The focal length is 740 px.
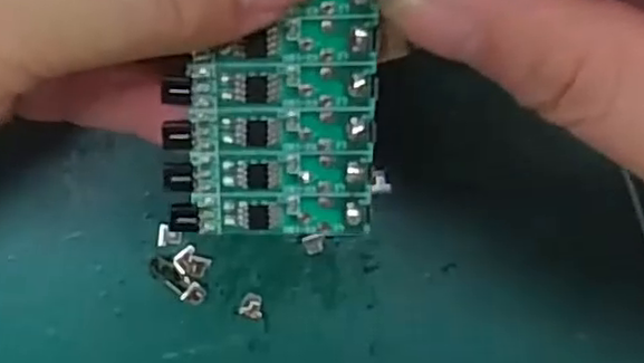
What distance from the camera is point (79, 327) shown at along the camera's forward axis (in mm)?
172

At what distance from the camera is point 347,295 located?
18.7cm

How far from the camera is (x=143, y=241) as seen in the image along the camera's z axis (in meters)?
0.17

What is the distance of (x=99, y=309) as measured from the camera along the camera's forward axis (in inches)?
6.79

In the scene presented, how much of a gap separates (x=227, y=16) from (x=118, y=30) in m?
0.02

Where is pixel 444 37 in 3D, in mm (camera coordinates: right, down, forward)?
(18, -23, 118)

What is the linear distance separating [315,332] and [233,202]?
0.06 metres

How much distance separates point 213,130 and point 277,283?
6.4cm

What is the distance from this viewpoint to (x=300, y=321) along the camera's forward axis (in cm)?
18.5

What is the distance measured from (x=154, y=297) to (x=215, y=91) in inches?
2.69

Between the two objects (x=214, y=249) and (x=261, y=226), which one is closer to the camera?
(x=261, y=226)

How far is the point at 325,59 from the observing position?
0.13m

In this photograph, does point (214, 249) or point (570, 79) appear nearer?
point (570, 79)

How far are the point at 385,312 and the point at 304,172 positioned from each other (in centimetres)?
6.7

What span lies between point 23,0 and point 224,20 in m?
0.03

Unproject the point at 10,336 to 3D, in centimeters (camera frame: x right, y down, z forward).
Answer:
(-7.4, 3.7, 16.9)

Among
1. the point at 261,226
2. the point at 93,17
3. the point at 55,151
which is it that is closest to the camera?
the point at 93,17

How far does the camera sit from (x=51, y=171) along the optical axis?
168 millimetres

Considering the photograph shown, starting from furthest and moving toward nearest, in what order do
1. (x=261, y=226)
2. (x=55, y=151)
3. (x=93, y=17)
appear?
(x=55, y=151)
(x=261, y=226)
(x=93, y=17)

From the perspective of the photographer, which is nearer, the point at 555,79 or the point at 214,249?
the point at 555,79

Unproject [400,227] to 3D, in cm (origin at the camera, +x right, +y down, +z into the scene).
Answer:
(1.8, 1.1, 18.9)

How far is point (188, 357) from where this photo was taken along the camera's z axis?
17.8 cm

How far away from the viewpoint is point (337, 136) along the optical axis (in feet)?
0.43
